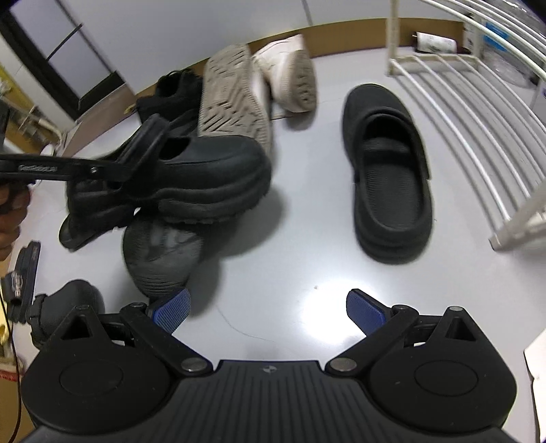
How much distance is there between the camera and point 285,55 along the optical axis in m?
0.386

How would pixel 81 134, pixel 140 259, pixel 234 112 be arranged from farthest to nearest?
pixel 81 134, pixel 234 112, pixel 140 259

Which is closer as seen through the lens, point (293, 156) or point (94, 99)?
point (293, 156)

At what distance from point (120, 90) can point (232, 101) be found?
3.280 feet

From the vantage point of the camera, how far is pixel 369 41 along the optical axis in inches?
18.75

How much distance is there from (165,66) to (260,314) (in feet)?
1.998

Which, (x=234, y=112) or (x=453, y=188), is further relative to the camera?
(x=234, y=112)

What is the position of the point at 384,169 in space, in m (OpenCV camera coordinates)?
(0.129, -0.071, 0.266)

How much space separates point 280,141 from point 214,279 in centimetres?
25.1

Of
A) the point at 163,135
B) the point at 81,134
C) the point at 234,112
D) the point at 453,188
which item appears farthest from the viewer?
the point at 81,134

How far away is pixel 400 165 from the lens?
0.263 metres

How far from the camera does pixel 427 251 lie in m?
0.267

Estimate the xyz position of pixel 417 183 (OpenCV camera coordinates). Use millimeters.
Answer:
(166, -55, 251)

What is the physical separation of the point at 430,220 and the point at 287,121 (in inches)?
12.24

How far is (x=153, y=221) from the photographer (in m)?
0.270

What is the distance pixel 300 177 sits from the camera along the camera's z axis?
0.369m

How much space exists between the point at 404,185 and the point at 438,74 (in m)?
0.408

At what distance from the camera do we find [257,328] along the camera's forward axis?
0.943 ft

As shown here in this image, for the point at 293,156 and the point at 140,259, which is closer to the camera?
the point at 140,259

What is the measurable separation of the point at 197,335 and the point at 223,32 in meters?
0.614

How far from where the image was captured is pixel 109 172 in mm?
190

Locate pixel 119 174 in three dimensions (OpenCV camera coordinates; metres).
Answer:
(-0.140, -0.052, 0.199)

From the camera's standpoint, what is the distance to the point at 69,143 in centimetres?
90.1
